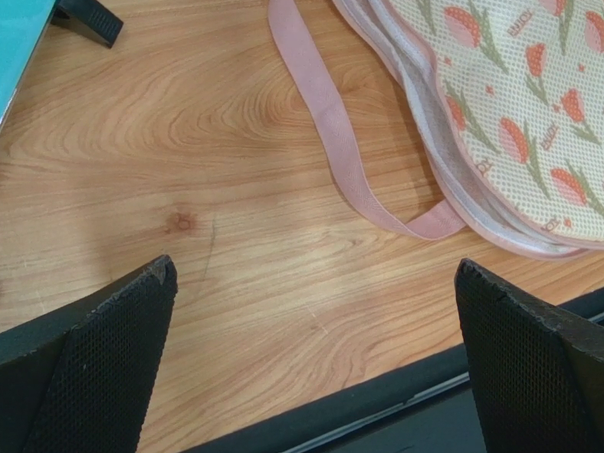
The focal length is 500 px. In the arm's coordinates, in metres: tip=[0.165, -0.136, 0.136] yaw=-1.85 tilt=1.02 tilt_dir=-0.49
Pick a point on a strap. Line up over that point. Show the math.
Strap: pixel (326, 119)
Going straight down, the gripper lands at: (238, 264)
Error right in the image ≈ 0.050 m
Error up in the image ≈ 0.085 m
Image right, in the arm's axes = (cos(yaw), sin(yaw)) = (cos(-1.85), sin(-1.85)) = (-0.276, -0.961)
Image up, in the arm's axes = (-sin(yaw), cos(yaw)) = (0.961, -0.276)
Move = error right × image right + error up × image up = 0.050 × (-0.276, -0.961) + 0.085 × (0.961, -0.276) = (0.068, -0.072) m
Target = tip + move = (0.165, -0.136) + (0.068, -0.072) = (0.233, -0.208) m
Length of the move = √(0.068² + (-0.072)²) = 0.099 m
Lined up already (within 0.02 m)? 0.099 ≥ 0.02, so no
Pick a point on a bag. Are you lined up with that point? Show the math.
Bag: pixel (522, 86)
Going straight down, the gripper lands at: (238, 264)
Error right in the image ≈ 0.170 m
Error up in the image ≈ 0.111 m
Image right, in the arm's axes = (cos(yaw), sin(yaw)) = (cos(-1.85), sin(-1.85)) = (-0.276, -0.961)
Image up, in the arm's axes = (-sin(yaw), cos(yaw)) = (0.961, -0.276)
Move = error right × image right + error up × image up = 0.170 × (-0.276, -0.961) + 0.111 × (0.961, -0.276) = (0.060, -0.194) m
Target = tip + move = (0.165, -0.136) + (0.060, -0.194) = (0.225, -0.330) m
Length of the move = √(0.060² + (-0.194)²) = 0.203 m
Lined up (within 0.02 m)? 0.203 ≥ 0.02, so no
